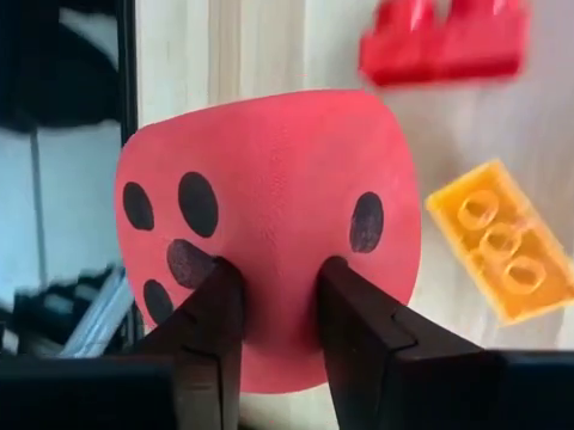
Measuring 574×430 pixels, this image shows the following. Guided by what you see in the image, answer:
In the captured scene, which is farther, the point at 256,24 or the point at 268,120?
the point at 256,24

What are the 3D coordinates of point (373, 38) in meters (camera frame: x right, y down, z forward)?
(0.038, -0.077, 0.175)

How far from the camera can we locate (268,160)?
0.295 ft

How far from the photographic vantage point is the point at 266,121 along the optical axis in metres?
0.091

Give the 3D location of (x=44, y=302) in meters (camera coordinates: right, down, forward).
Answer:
(-0.282, 0.103, 0.427)

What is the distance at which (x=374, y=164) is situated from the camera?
0.357 ft

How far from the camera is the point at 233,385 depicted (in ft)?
0.254

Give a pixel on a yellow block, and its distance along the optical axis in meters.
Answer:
(506,258), 0.173 meters

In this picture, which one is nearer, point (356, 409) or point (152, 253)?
point (356, 409)

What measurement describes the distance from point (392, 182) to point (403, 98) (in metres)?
0.104

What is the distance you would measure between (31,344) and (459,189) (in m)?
0.427

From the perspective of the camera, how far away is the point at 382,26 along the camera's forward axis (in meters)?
0.175

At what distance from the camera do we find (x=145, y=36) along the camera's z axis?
0.909 ft

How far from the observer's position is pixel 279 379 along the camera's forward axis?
0.331ft

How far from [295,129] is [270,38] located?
0.164 m

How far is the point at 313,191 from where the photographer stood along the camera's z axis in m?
0.095

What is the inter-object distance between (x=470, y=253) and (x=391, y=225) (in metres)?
0.081

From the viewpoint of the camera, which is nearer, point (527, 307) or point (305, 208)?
point (305, 208)

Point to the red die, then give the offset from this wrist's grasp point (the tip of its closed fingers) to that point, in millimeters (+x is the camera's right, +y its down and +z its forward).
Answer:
(274, 227), offset (-2, -15, -19)
